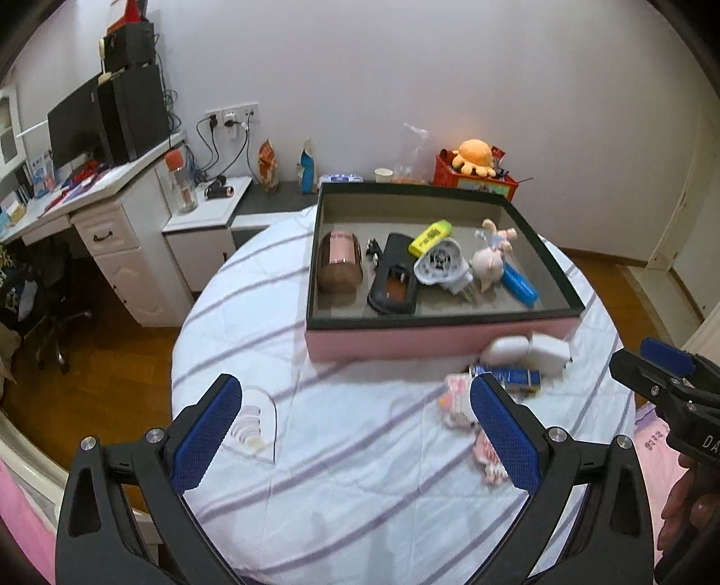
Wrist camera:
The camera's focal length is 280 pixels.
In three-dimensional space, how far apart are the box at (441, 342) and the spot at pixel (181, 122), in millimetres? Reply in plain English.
1349 millimetres
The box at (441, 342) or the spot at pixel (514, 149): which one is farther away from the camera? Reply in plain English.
The spot at pixel (514, 149) is further away.
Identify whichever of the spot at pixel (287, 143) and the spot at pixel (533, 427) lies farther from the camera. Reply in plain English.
The more distant is the spot at pixel (287, 143).
